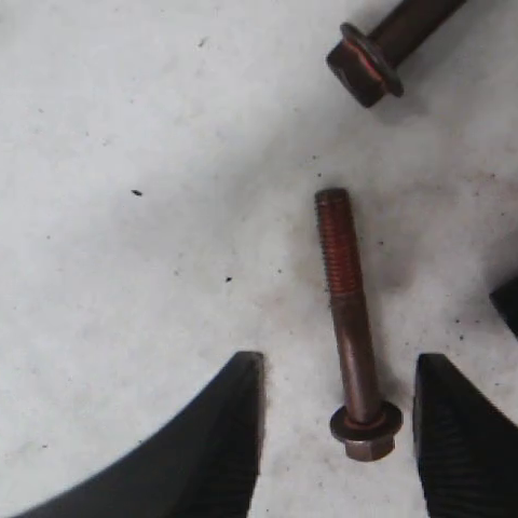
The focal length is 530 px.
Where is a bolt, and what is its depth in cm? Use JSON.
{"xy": [366, 425], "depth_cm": 14.8}
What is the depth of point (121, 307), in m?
0.155
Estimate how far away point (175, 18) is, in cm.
13.1
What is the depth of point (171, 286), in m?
0.152
